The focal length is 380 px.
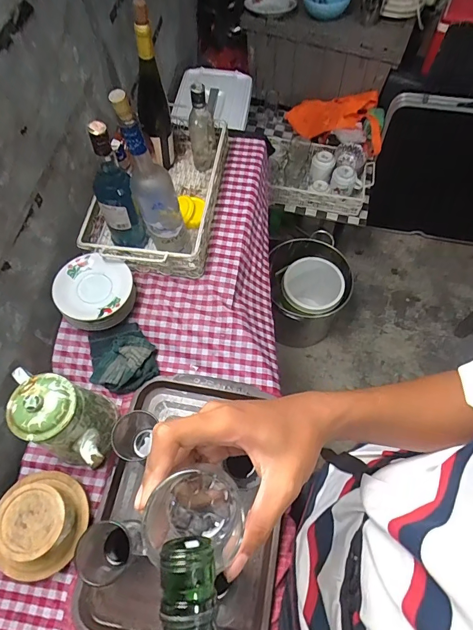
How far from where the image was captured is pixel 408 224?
5.802ft

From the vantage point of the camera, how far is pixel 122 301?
0.730 metres

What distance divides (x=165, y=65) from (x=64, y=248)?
0.816 meters

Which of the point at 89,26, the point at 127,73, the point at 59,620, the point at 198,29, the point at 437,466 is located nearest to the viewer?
the point at 437,466

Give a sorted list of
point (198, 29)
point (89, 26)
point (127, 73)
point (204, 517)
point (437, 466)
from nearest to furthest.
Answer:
point (204, 517) < point (437, 466) < point (89, 26) < point (127, 73) < point (198, 29)

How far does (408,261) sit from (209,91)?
3.726ft

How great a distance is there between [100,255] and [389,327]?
1.262 meters

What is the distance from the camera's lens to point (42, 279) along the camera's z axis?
720 mm

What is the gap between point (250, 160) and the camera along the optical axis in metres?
0.971

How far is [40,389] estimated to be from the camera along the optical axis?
546 millimetres

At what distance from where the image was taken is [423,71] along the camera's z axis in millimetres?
1327

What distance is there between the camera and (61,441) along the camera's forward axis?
1.888ft

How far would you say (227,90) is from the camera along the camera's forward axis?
1310 mm

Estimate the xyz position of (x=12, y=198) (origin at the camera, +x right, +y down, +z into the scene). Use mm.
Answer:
(-362, -189, 616)

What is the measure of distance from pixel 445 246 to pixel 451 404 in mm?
1728

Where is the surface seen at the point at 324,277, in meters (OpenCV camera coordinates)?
(0.342, -0.147, 1.482)

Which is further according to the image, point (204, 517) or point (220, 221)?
point (220, 221)

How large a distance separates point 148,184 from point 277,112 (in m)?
1.110

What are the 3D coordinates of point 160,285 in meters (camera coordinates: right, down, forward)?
(-0.166, -0.065, 0.823)

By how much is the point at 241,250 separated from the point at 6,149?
1.550 feet

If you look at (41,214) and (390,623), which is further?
(41,214)

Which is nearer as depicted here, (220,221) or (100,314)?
(100,314)

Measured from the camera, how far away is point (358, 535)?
385mm
